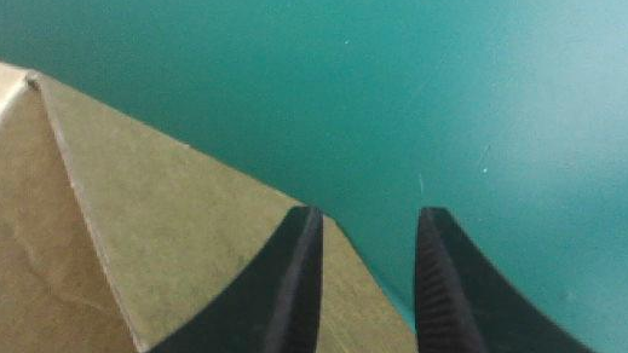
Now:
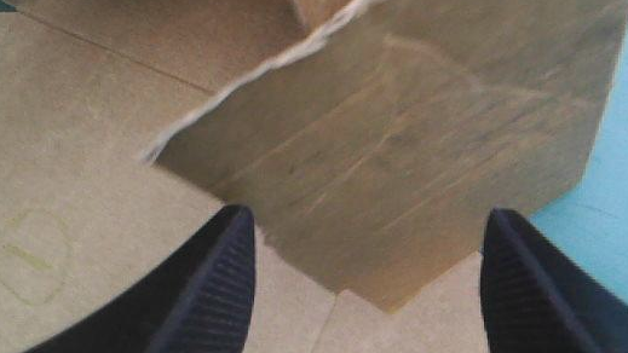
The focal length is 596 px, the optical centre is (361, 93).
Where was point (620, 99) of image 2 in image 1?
hidden
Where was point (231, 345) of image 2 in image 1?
on the gripper
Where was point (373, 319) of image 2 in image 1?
out of view
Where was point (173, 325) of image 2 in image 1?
on the gripper
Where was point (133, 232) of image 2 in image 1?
out of view
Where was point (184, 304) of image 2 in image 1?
on the gripper
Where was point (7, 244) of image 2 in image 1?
out of view
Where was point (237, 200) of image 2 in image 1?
on the gripper
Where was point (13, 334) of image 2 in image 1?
out of view
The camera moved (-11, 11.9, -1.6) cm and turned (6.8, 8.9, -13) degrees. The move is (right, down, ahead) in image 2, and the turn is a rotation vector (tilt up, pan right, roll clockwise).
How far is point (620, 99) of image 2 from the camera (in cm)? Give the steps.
Same point in image 1: hidden, so can't triangulate
Depth by eye ≈ 26.2 cm
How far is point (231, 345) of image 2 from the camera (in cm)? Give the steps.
Same point in image 1: it moves with the camera, so can't triangulate
Depth by eye ≈ 10.5 cm
